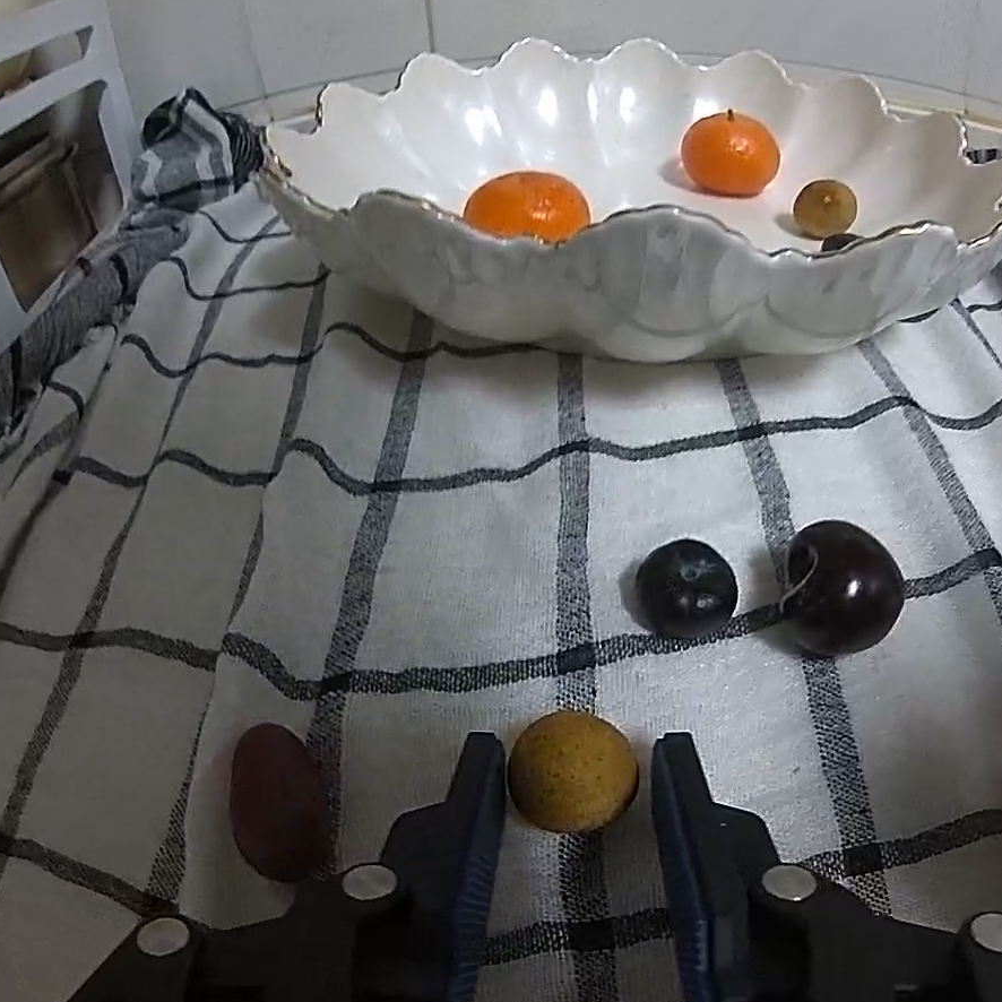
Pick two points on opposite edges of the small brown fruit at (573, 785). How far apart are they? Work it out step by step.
Physical size ≈ 2.1 cm
Edges: (573, 711), (573, 831)
Apparent size = 831 - 711 = 120 px
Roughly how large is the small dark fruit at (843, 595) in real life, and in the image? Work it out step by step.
Physical size ≈ 2.7 cm
Edges: (835, 655), (853, 525)
Apparent size = √((853 - 835)² + (655 - 525)²) = 131 px
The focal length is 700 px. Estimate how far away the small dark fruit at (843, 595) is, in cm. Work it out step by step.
Distance = focal length · physical size / apparent size = 700 · 2.7 / 131 = 14.4 cm
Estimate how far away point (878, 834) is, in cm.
11.9
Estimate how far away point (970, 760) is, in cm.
12.7
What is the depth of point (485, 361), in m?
0.212
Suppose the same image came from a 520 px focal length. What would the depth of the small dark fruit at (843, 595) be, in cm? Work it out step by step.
Distance = focal length · physical size / apparent size = 520 · 2.7 / 131 = 10.7 cm
